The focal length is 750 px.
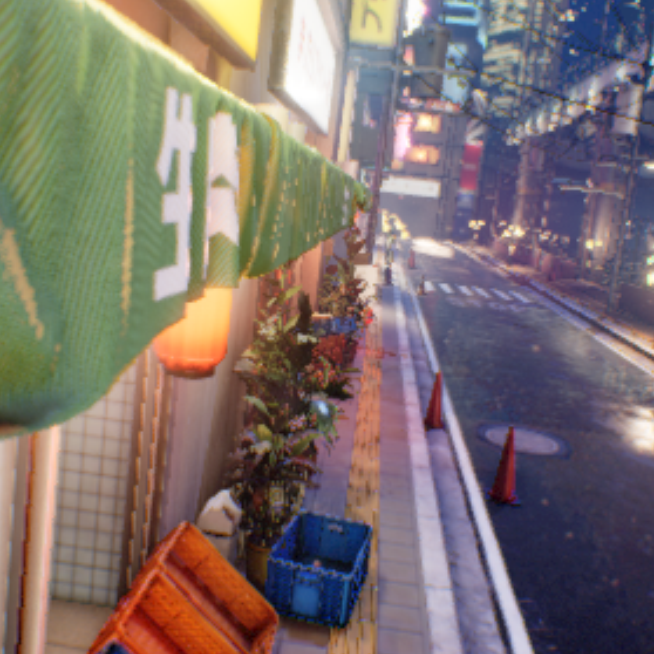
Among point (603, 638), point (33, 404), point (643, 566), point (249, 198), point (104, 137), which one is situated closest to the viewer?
point (33, 404)

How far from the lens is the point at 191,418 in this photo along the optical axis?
5.73 meters

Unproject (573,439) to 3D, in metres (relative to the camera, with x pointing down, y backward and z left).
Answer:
(1.68, -11.60, -3.75)

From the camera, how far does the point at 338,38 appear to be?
11039 mm

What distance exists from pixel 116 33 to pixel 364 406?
10773mm

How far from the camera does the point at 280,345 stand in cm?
810

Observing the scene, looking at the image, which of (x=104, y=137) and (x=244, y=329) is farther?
(x=244, y=329)

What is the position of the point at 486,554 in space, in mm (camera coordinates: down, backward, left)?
(2184, -7453, -1543)

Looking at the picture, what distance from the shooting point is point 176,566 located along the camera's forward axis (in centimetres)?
514

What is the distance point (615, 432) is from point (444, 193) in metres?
60.6

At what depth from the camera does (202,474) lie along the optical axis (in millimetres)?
6481

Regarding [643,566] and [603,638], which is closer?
[603,638]

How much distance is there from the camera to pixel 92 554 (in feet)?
17.8

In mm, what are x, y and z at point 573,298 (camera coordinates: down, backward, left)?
(-1210, -29942, -9777)

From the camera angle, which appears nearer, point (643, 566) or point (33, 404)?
point (33, 404)

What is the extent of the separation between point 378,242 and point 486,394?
39781mm

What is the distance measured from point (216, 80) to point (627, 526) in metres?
6.64

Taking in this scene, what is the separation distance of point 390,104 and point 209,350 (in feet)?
48.4

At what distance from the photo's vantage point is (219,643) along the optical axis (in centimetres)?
457

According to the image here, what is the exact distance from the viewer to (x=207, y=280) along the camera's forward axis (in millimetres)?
1061

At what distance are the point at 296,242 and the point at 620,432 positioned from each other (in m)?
11.4

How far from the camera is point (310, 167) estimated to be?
7.55ft

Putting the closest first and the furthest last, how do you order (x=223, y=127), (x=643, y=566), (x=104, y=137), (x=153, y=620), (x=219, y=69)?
(x=104, y=137), (x=223, y=127), (x=153, y=620), (x=219, y=69), (x=643, y=566)
